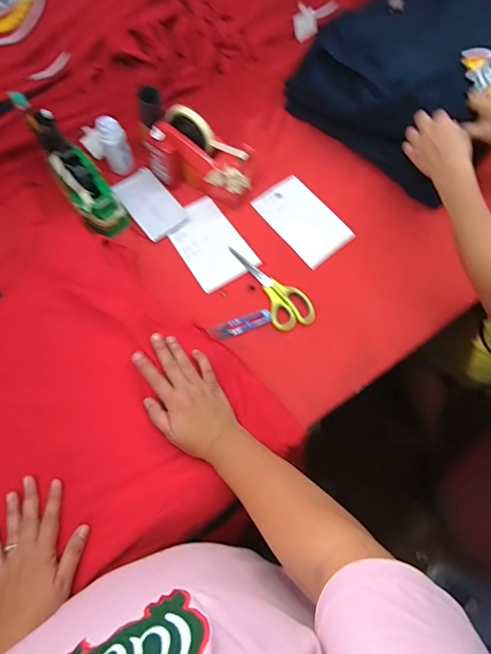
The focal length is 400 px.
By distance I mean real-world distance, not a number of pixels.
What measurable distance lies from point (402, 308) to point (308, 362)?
0.178 metres

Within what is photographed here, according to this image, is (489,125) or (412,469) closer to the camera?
(489,125)

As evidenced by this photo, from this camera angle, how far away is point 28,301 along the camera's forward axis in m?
0.597

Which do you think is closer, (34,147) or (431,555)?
(34,147)

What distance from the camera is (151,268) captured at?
0.672 metres

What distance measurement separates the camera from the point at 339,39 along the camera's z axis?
29.28 inches

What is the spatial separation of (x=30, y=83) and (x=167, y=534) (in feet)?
2.463

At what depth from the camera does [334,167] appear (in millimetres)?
778

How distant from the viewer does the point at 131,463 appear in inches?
20.91

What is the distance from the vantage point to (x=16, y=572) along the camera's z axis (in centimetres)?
48.2

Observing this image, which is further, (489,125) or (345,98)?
(345,98)

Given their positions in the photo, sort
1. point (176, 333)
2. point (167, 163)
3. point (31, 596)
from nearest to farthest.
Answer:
point (31, 596), point (176, 333), point (167, 163)

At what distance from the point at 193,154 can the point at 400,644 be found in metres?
0.669

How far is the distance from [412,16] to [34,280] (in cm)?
84.4

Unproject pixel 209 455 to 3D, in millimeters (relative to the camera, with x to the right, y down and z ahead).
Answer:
(-47, 169, 519)

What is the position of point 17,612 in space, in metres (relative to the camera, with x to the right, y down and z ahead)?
(-0.260, 0.327, 0.455)

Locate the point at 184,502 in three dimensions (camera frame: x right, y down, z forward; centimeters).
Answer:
(-8.0, 23.3, 52.5)

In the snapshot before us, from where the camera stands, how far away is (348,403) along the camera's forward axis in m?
1.260

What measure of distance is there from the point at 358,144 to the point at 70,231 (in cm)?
55.8

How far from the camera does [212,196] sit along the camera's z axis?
72.2 centimetres

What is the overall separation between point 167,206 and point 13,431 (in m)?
0.442

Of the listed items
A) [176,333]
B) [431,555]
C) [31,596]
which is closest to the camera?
[31,596]

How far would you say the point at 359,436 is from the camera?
127.4 cm
